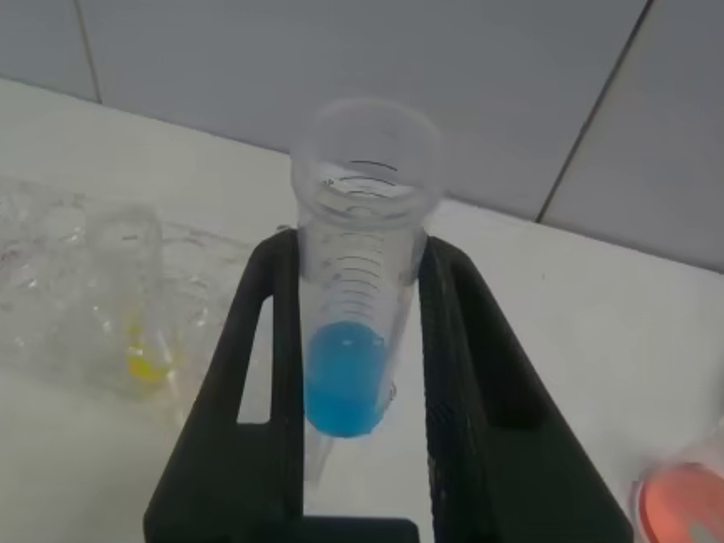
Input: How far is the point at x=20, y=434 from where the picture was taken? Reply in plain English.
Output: Depth: 0.267 metres.
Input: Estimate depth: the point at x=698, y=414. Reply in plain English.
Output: The camera is 0.342 metres from the point at x=698, y=414.
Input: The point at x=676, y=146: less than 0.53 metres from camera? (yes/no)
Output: yes
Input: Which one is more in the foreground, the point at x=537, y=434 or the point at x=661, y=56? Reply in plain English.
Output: The point at x=537, y=434, it seems.
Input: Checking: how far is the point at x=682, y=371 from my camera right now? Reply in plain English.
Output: Somewhere near 0.364 metres.
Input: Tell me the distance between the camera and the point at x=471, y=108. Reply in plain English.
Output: Its depth is about 0.397 metres.
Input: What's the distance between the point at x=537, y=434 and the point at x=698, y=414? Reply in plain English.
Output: Best guess: 0.320 metres.
